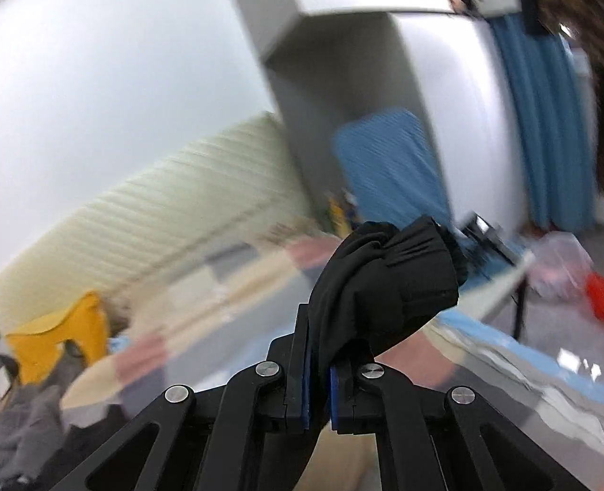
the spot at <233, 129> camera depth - 42 inches
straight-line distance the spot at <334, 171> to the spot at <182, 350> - 38 inches
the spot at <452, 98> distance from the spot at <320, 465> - 47 inches
